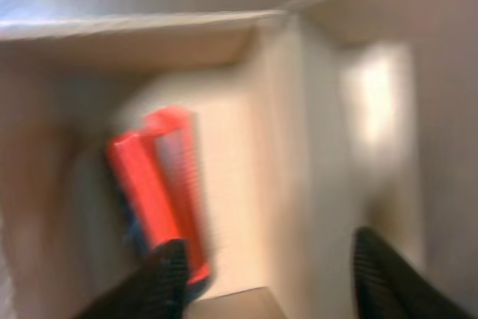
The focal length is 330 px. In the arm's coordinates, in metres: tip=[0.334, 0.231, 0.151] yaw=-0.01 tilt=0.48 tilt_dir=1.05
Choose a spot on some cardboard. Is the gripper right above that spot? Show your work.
Cardboard: pixel (250, 67)
Where the gripper would land: (208, 185)
Error right in the image ≈ 0.030 m
Error up in the image ≈ 0.090 m
Image right, in the arm's axes = (cos(yaw), sin(yaw)) = (cos(-0.01), sin(-0.01)) = (1.000, -0.010)
Image up, in the arm's axes = (-sin(yaw), cos(yaw)) = (0.010, 1.000)
Move = error right * image right + error up * image up = 0.030 * (1.000, -0.010) + 0.090 * (0.010, 1.000) = (0.031, 0.090) m
Goal = tip + move = (0.334, 0.231) + (0.031, 0.090) = (0.365, 0.321) m
Length of the move = sqrt(0.031^2 + 0.090^2) = 0.095 m
Lined up (within 0.02 m)? 0.095 >= 0.02, so no
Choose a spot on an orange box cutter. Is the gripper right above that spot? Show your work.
Orange box cutter: pixel (154, 163)
Where the gripper would land: (208, 185)
Error right in the image ≈ -0.039 m
Error up in the image ≈ 0.018 m
Image right, in the arm's axes = (cos(yaw), sin(yaw)) = (cos(-0.01), sin(-0.01)) = (1.000, -0.010)
Image up, in the arm's axes = (-sin(yaw), cos(yaw)) = (0.010, 1.000)
Move = error right * image right + error up * image up = -0.039 * (1.000, -0.010) + 0.018 * (0.010, 1.000) = (-0.039, 0.018) m
Goal = tip + move = (0.334, 0.231) + (-0.039, 0.018) = (0.295, 0.249) m
Length of the move = sqrt((-0.039)^2 + 0.018^2) = 0.043 m
Lined up (within 0.02 m)? 0.043 >= 0.02, so no
